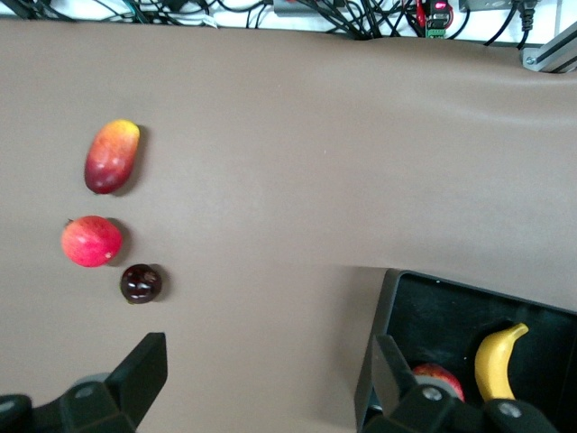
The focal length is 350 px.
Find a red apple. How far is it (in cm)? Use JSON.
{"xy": [91, 239], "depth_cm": 50.6}
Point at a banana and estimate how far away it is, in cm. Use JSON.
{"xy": [496, 349], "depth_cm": 50.0}
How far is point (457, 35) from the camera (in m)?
0.540
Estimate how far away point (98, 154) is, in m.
0.518
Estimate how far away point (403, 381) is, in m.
0.115
